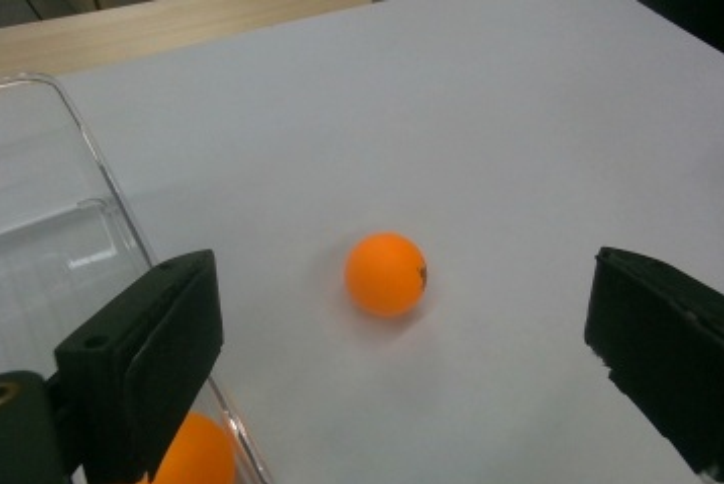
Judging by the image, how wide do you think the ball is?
It measures about 3.7 cm.

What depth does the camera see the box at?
Its depth is about 24.3 cm.

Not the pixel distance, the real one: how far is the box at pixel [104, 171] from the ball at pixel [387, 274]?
Best guess: 17.0 cm.

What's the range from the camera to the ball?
19.8 cm or so.

